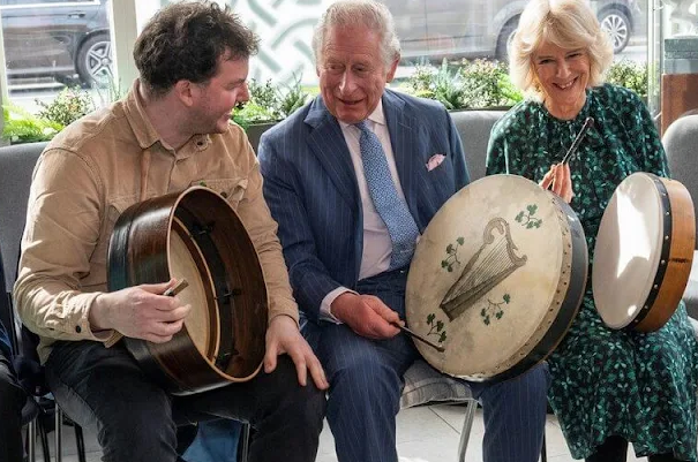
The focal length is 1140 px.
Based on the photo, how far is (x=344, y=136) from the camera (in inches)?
112

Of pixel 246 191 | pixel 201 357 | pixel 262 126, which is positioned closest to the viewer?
pixel 201 357

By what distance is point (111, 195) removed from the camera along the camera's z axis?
95.3 inches

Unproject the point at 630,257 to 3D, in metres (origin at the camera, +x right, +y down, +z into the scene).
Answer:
(0.64, 0.06, 2.59)

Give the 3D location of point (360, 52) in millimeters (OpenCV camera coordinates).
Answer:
(27, -425, 2701)

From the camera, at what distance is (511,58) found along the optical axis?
308cm

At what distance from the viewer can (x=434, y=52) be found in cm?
530

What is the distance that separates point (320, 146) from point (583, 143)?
0.71m

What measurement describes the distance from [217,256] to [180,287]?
36 centimetres

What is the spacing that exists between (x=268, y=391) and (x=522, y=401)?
23.0 inches

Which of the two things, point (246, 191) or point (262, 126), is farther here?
point (262, 126)

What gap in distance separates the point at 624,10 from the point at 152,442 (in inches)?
161

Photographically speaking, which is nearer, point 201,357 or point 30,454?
point 201,357

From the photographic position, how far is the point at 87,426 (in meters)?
2.34

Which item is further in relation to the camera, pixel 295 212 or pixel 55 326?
pixel 295 212

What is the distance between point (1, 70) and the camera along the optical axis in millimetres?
4396

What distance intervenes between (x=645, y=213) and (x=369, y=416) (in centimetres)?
77

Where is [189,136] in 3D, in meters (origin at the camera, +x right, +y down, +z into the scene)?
(-0.35, -0.21, 2.52)

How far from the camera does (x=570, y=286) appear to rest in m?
2.37

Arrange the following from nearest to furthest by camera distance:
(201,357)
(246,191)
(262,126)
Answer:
1. (201,357)
2. (246,191)
3. (262,126)

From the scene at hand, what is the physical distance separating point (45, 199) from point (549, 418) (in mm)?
2067

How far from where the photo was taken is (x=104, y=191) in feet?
7.94

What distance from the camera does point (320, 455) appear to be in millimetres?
3604
